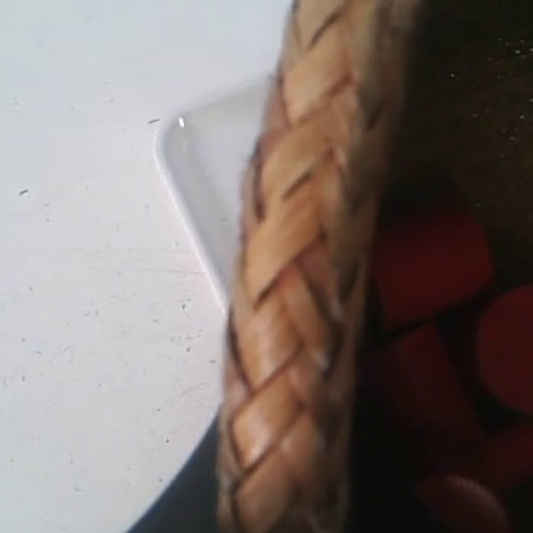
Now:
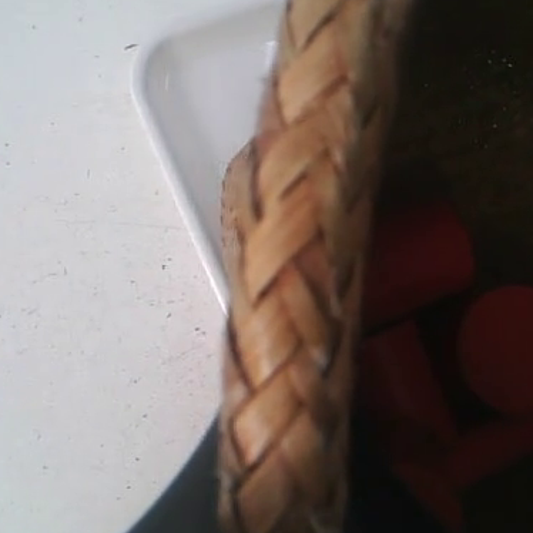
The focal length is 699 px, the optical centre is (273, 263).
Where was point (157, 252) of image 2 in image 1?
[177, 295]
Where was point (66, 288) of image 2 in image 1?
[97, 327]
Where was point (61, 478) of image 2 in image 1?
[92, 499]
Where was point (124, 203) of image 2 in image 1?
[148, 252]
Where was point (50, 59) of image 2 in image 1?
[85, 132]
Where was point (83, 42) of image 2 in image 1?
[113, 118]
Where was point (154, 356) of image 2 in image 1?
[176, 387]
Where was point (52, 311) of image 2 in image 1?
[84, 347]
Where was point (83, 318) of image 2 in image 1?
[112, 353]
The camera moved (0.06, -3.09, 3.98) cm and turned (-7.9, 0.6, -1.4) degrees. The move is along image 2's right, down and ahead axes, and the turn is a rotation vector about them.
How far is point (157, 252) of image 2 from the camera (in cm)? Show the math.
Same point in image 1: (177, 295)
Lens distortion: small
Corrected for the turn = (177, 295) rotated by (7.9, -0.6, 1.4) degrees = (170, 196)
Disparity in y = 196 - 252 = -56 px
Pixels from centre = 196 - 263 = -67 px
Depth = (focal length * move down - pixels from centre * move ahead) / disparity = (699 * (-3.09) - (-67) * 3.98) / (-56) = (-2159.91 - (-266.66)) / (-56) = -1893.25 / (-56) = 33.8 cm
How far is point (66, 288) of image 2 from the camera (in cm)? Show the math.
Same point in image 1: (97, 327)
Lens distortion: small
Corrected for the turn = (97, 327) rotated by (7.9, -0.6, 1.4) degrees = (89, 226)
Disparity in y = 226 - 288 = -62 px
Pixels from centre = 226 - 263 = -37 px
Depth = (focal length * move down - pixels from centre * move ahead) / disparity = (699 * (-3.09) - (-37) * 3.98) / (-62) = (-2159.91 - (-147.26)) / (-62) = -2012.65 / (-62) = 32.5 cm
